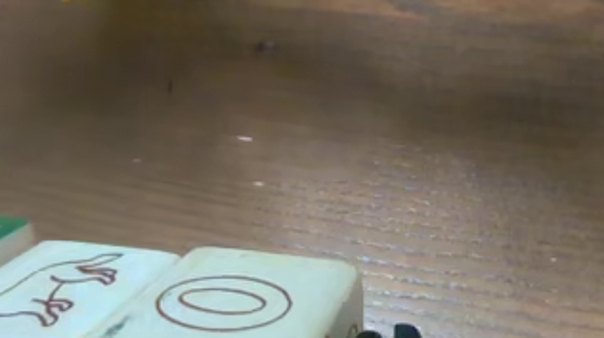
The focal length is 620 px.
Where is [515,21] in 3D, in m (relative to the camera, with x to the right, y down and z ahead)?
(0.075, -0.052, 0.211)

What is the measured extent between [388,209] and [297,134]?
4.3 centimetres

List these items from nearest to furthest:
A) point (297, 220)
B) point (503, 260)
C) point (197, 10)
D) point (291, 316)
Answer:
point (291, 316)
point (503, 260)
point (297, 220)
point (197, 10)

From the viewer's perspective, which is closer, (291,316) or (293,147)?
(291,316)

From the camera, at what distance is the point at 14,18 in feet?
0.883

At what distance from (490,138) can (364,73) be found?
51 mm

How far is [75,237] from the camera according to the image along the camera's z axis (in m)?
0.248

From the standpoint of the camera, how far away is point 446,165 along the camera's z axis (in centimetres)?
21.2

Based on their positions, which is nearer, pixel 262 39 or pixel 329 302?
pixel 329 302

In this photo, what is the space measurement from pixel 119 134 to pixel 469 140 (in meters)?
0.134

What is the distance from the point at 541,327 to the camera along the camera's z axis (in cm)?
19.7

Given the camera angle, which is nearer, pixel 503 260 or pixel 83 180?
pixel 503 260

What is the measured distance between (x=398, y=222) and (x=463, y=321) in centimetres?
4.0

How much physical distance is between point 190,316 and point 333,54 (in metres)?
0.156

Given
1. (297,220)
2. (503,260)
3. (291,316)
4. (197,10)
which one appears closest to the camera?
(291,316)

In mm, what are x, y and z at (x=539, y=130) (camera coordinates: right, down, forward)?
(81, -13, 204)

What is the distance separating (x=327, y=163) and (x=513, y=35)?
8.0cm

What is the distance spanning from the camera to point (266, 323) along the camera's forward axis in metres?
0.085

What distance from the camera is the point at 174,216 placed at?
0.238m

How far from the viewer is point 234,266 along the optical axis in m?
0.103

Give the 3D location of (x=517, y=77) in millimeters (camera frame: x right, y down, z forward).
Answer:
(75, -32, 208)

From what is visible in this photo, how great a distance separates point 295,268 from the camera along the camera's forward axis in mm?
101

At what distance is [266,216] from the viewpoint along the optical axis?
228 mm
